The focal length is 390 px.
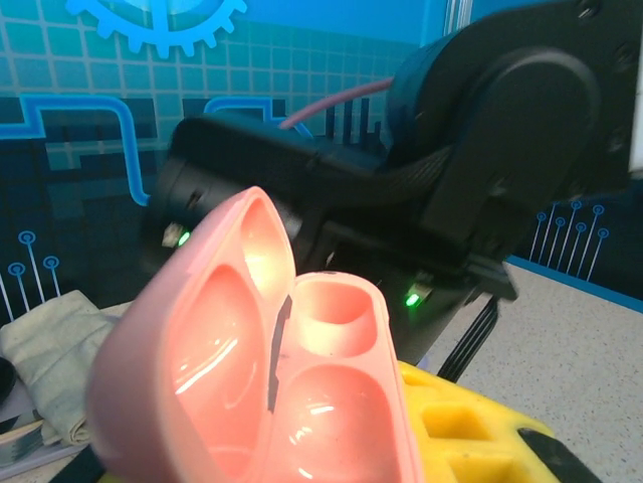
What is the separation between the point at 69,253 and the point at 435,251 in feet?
1.819

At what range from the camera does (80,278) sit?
0.545 meters

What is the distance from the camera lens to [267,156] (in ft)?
0.410

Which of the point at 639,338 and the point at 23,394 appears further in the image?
the point at 639,338

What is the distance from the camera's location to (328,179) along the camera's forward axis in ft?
0.400

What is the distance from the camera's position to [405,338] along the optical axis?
0.141m

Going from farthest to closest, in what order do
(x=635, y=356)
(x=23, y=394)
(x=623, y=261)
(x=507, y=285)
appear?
(x=623, y=261) → (x=635, y=356) → (x=23, y=394) → (x=507, y=285)

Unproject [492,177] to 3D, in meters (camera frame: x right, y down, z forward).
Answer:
(0.046, -0.017, 0.105)

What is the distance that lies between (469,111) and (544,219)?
0.786 metres

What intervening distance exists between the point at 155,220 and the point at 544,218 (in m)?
0.817

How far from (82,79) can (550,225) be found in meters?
0.821

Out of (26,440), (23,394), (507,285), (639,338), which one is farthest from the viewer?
(639,338)

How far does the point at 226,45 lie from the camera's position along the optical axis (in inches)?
22.65

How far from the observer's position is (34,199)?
1.595ft

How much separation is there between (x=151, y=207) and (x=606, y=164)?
14.2 cm

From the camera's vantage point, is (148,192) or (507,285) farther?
(148,192)

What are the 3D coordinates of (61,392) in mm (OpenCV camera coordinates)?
(-242, 142, 361)

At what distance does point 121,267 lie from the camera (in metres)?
0.575

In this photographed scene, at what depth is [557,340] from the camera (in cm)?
53.8

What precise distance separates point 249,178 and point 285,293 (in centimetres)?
5.9

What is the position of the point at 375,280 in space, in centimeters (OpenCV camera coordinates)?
(1.8, 1.3, 12.9)

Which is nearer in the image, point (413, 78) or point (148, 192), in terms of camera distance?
point (413, 78)

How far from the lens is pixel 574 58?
0.317 feet
